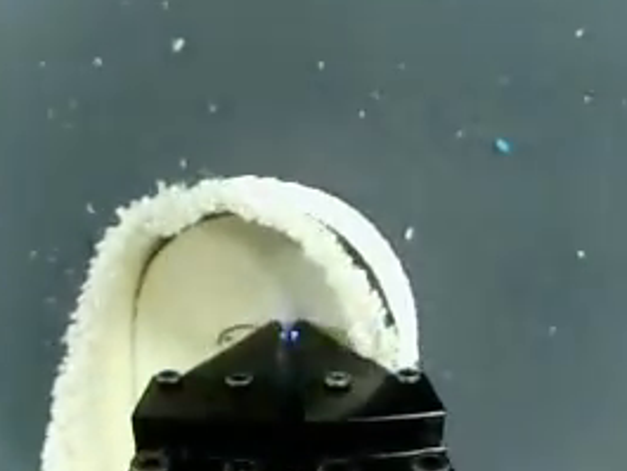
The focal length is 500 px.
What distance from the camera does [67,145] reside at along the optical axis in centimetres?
14.5

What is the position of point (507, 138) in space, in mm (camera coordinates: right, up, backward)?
(53, 25, -127)

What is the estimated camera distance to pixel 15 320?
154mm

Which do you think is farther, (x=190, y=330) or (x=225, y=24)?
(x=225, y=24)

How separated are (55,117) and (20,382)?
0.322 feet

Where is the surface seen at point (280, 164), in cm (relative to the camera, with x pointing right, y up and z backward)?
(-0.9, 1.9, -13.6)

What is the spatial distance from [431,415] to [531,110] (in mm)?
88

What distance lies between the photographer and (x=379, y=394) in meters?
0.084

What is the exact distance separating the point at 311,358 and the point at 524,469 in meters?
0.093

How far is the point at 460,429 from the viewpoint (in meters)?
0.137

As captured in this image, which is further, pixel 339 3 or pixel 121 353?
pixel 339 3

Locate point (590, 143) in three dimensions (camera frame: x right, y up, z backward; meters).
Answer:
(0.078, 0.023, -0.123)

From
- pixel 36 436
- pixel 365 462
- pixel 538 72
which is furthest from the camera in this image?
pixel 36 436

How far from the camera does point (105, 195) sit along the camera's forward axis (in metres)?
0.144

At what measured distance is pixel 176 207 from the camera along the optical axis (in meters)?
0.087

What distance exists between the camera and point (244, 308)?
105mm

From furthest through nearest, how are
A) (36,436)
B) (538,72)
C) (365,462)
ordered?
(36,436), (538,72), (365,462)

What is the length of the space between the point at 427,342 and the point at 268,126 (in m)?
0.074

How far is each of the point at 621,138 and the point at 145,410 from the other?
0.135m

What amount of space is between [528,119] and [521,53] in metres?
0.019

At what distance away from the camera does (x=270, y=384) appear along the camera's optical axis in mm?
87

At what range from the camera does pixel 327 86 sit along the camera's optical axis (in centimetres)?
13.2

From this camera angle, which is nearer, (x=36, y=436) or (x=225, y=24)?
(x=225, y=24)
